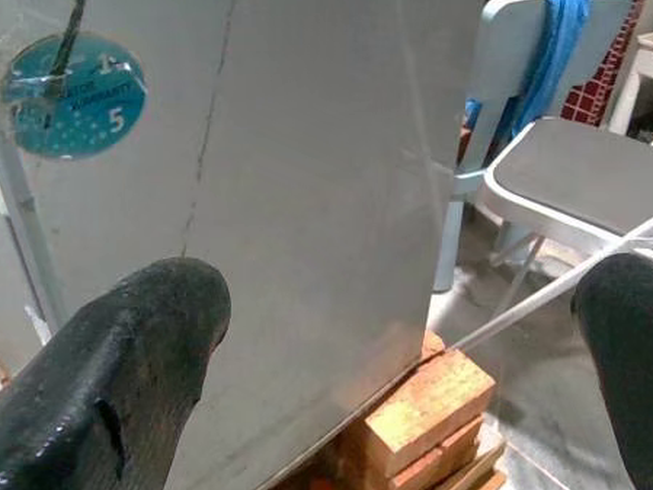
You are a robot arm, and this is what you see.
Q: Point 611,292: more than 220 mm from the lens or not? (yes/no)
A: No.
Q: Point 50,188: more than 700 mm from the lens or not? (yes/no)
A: No.
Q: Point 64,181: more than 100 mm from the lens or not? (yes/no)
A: Yes.
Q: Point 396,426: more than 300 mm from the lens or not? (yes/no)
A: Yes.
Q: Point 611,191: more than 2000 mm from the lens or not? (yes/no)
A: No.
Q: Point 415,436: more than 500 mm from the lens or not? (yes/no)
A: Yes.
